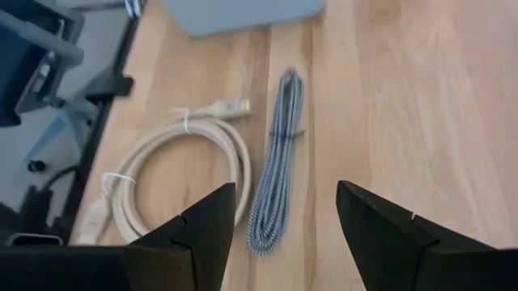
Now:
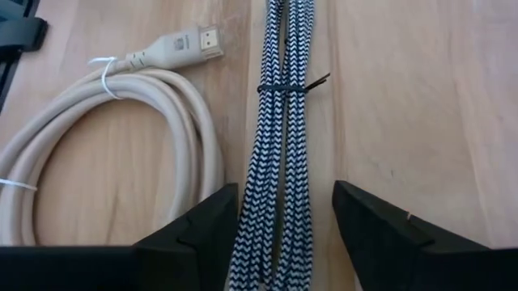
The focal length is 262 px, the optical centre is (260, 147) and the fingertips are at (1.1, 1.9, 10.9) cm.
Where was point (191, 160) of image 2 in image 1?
[237, 170]
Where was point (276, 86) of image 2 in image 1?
[279, 134]
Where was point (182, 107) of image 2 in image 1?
[230, 142]
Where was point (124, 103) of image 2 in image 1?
[191, 136]
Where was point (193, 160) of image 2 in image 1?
[238, 170]
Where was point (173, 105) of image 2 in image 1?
[225, 140]
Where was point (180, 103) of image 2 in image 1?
[229, 139]
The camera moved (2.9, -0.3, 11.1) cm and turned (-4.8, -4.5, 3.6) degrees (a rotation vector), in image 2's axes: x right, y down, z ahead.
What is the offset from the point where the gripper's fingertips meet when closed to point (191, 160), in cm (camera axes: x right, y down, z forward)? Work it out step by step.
In image 1: (237, 170)
Lens distortion: small
With the camera's turn undone = (237, 170) rotated by (4.8, 4.5, -3.6) degrees = (258, 149)
Disparity in x = 258 - 191 = 67 px
Pixels from centre = 258 - 260 = -2 px
Depth = (focal length * move right - pixels from centre * move ahead) / disparity = (262 * 2.9 - (-2) * 11.1) / 67 = (759.8 - (-22.2)) / 67 = 782 / 67 = 11.7 cm
Right of the camera = (x - centre x) * depth / focal length = (191 - 260) * 11.7 / 262 = -3.1 cm
Down from the camera = (y - centre y) * depth / focal length = (160 - 147) * 11.7 / 262 = 0.6 cm
Offset = (right, down, depth) - fingertips = (-3.1, 0.6, 11.7) - (1.1, 1.9, 10.9) = (-4.2, -1.3, 0.8) cm
Is that point where the fingertips would close? maybe
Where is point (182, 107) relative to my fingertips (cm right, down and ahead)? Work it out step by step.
In image 1: (230, 142)
Lens distortion: small
With the camera's turn undone = (230, 142) rotated by (4.8, 4.5, -3.6) degrees = (250, 121)
Disparity in x = 250 - 182 = 68 px
Pixels from centre = 250 - 260 = -10 px
Depth = (focal length * move right - pixels from centre * move ahead) / disparity = (262 * 2.9 - (-10) * 11.1) / 68 = (759.8 - (-111)) / 68 = 870.8 / 68 = 12.8 cm
Right of the camera = (x - centre x) * depth / focal length = (182 - 260) * 12.8 / 262 = -3.8 cm
Down from the camera = (y - centre y) * depth / focal length = (107 - 147) * 12.8 / 262 = -2.0 cm
Offset = (right, down, depth) - fingertips = (-3.8, -2.0, 12.8) - (1.1, 1.9, 10.9) = (-4.9, -3.9, 1.9) cm
Is that point where the fingertips would close? no
